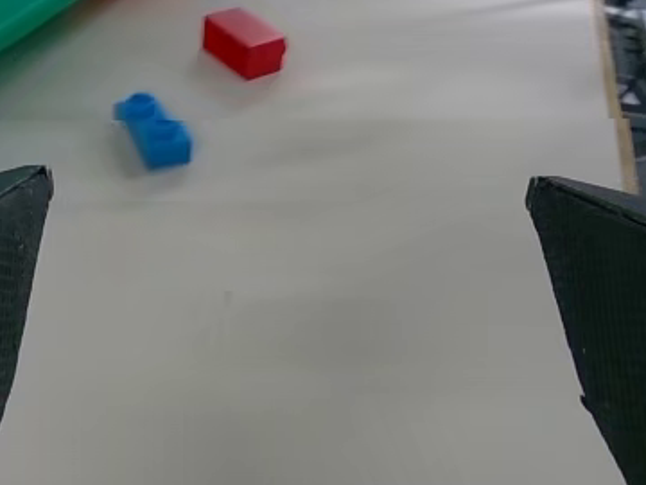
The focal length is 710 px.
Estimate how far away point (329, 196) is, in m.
0.236
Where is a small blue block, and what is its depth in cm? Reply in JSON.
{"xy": [162, 139], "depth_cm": 23.5}
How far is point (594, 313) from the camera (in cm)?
8.2
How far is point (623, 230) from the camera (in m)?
0.079
